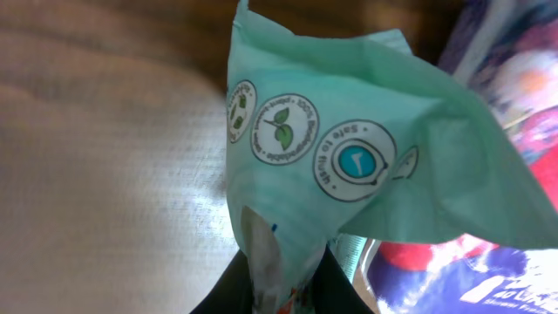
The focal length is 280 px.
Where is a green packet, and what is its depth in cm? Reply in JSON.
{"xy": [372, 155], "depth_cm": 7.5}
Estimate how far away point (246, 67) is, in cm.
9.2
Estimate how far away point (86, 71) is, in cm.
9.7
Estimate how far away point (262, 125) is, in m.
0.081
